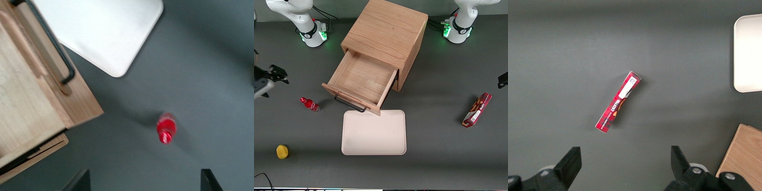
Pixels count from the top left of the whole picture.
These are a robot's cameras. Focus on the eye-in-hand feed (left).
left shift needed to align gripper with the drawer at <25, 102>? yes
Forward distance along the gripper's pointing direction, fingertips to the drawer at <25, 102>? around 25.1 centimeters
